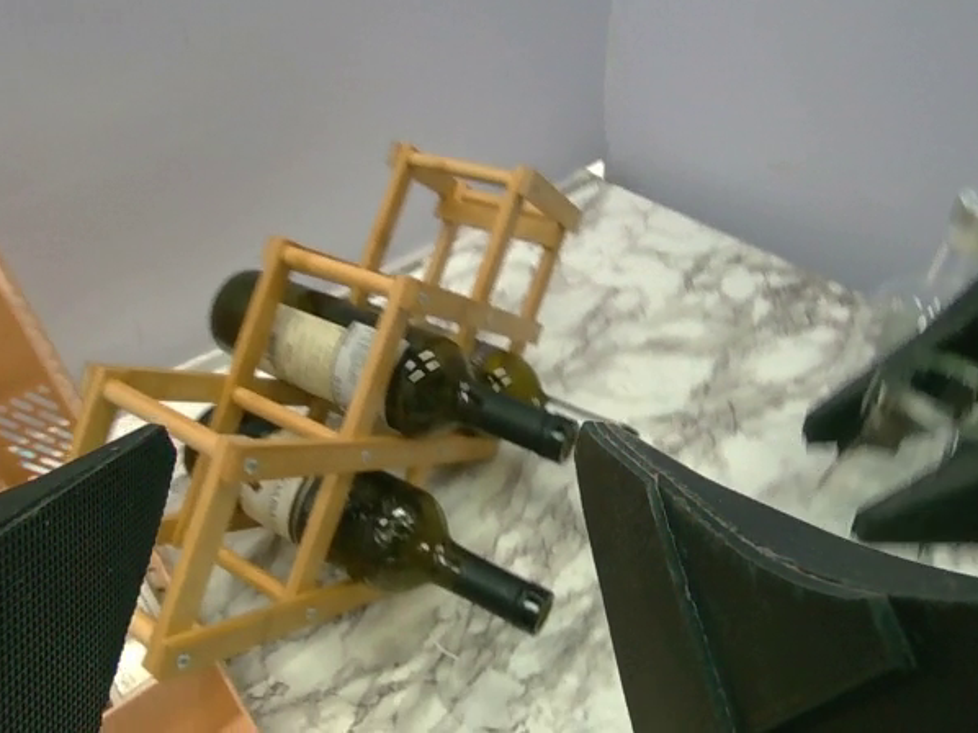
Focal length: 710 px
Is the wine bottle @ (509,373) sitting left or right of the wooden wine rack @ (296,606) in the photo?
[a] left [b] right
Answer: b
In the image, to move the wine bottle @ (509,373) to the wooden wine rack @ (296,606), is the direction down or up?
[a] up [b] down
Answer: b
